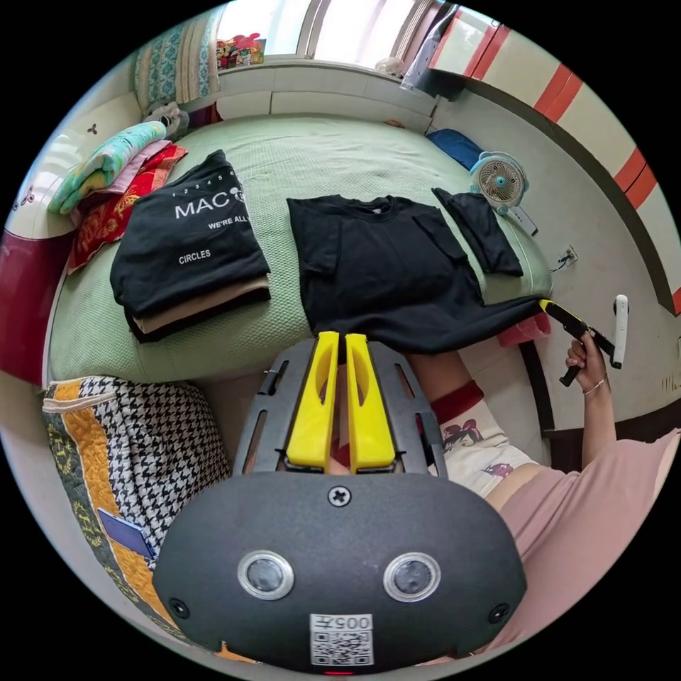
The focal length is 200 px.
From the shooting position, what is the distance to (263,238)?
38.3 centimetres

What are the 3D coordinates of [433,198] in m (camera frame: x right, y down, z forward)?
(0.326, -0.520, 0.547)

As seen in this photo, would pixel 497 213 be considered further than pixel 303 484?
Yes

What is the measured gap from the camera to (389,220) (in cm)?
46.4

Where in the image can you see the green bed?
(283, 148)

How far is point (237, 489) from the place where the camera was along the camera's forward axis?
45 millimetres

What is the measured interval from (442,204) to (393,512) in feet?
2.65

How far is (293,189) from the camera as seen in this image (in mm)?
440

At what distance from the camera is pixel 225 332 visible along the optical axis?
32.7 centimetres

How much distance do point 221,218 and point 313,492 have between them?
1.388 feet

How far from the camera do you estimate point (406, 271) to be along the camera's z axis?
41.7cm

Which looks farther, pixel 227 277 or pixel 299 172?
pixel 299 172

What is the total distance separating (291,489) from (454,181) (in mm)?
1183

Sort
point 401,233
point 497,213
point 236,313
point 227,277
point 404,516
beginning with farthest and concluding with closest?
point 497,213 → point 401,233 → point 236,313 → point 227,277 → point 404,516

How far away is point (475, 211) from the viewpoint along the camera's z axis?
0.51m

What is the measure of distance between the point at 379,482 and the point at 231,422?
793mm

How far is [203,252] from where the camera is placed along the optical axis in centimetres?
26.7

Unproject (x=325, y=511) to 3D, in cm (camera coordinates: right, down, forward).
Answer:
(-0.5, 4.6, 4.3)
